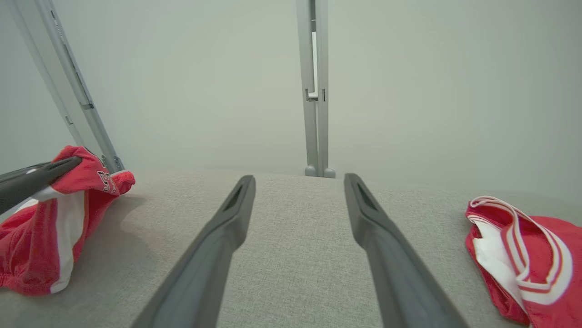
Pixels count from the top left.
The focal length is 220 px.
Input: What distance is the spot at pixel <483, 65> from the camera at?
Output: Estimated at 51 cm.
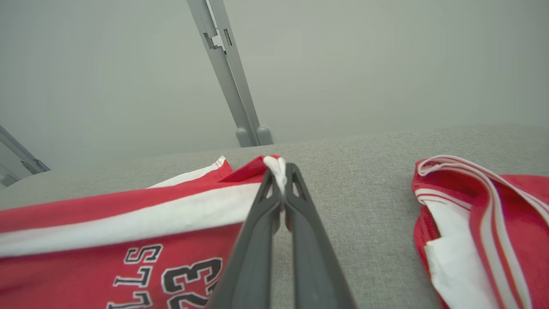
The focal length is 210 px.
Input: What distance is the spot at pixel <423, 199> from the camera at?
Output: Estimated at 17 cm.
